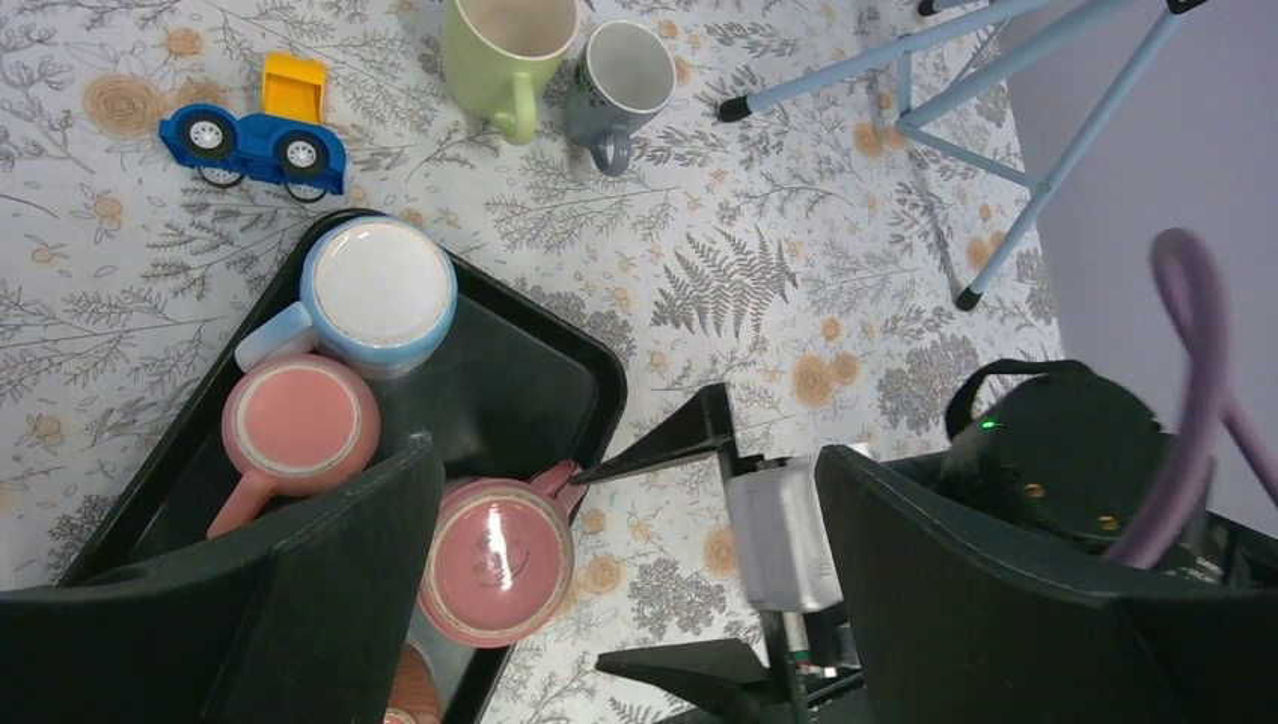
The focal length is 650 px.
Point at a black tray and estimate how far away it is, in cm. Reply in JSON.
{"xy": [517, 392], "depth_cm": 46.9}
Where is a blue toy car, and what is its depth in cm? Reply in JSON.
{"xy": [273, 150], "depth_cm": 37.3}
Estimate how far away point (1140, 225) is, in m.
0.716
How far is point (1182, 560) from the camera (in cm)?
20.3
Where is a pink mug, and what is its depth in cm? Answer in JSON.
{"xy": [495, 589], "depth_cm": 33.4}
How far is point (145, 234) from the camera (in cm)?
38.8
